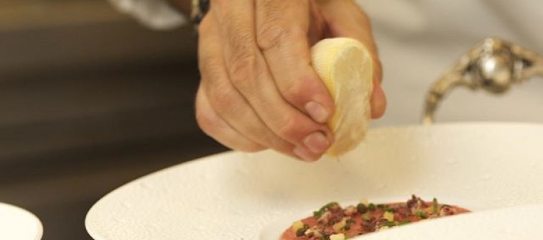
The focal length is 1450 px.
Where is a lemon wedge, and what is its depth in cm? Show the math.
Position in the image: (345, 88)
Endpoints: (340, 38), (351, 149)
Size in pixels = sqrt((351 - 340)^2 + (149 - 38)^2) = 112 px
Physical size: about 6.3 cm
Distance from the camera = focal length * physical size / size in pixels = 1450 * 6.3 / 112 = 81.6 cm
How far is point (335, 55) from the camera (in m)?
0.80
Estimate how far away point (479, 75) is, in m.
0.98
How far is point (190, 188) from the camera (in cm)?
88.3
